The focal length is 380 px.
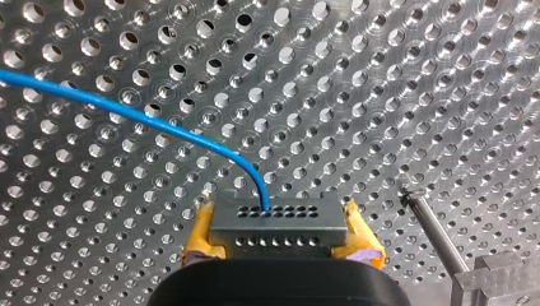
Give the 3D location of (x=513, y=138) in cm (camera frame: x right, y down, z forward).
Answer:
(16.0, -1.7, 25.4)

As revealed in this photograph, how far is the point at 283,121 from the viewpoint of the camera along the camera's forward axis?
232 millimetres

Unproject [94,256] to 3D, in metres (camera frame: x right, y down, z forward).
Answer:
(-0.129, 0.068, 0.281)

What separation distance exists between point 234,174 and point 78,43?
0.375 ft

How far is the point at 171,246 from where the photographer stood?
0.924 feet

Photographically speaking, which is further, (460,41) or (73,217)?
(73,217)

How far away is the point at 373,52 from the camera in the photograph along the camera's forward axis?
0.698 ft

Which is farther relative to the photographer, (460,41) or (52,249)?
(52,249)

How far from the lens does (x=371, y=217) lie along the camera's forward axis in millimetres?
286

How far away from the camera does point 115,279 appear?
29.7cm

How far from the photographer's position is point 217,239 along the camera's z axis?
115 millimetres

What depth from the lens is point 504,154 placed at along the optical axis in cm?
26.0

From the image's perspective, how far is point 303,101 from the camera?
22.6 centimetres

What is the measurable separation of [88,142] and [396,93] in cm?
18.5

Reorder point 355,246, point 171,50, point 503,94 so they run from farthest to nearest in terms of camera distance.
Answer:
point 503,94 → point 171,50 → point 355,246

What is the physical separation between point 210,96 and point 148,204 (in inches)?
3.57

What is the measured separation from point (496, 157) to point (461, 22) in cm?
10.2

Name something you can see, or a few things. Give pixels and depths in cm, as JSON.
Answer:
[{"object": "connector", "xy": [277, 216], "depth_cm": 12.1}]
